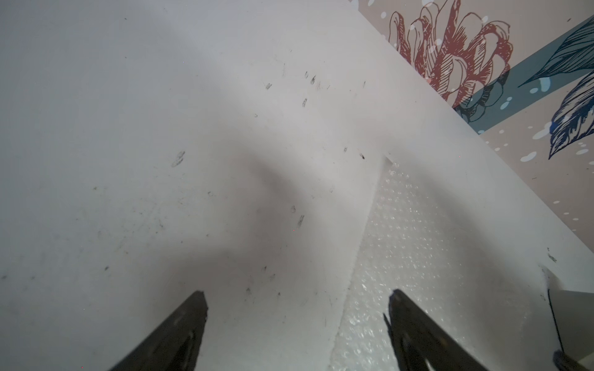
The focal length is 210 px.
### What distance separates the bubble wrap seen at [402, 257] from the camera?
Approx. 20.8 centimetres

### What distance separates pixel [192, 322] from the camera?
Approx. 8.3 centimetres

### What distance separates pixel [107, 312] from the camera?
Approx. 10.2 centimetres

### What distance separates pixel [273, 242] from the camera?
Approx. 15.3 centimetres

